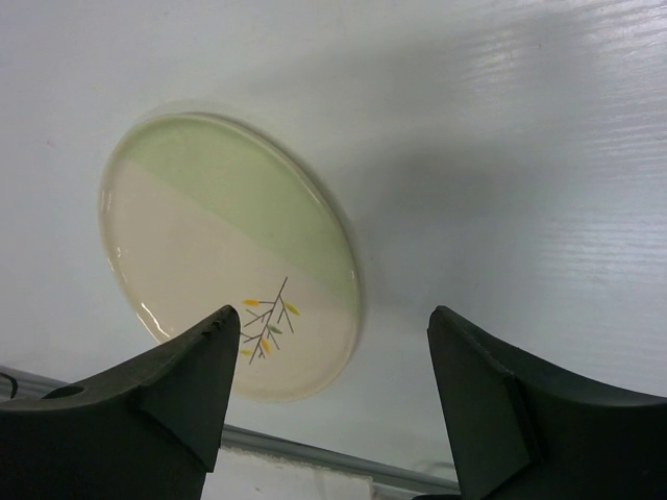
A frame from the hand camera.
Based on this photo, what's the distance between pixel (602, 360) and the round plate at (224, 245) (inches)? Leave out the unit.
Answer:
8.9
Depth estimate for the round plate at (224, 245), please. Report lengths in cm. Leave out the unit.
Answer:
27.1
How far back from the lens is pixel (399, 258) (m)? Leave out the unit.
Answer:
0.223
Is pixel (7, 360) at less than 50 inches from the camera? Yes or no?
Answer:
Yes
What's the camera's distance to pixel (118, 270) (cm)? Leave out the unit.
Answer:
33.1
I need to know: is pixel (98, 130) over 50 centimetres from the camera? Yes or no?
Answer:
No
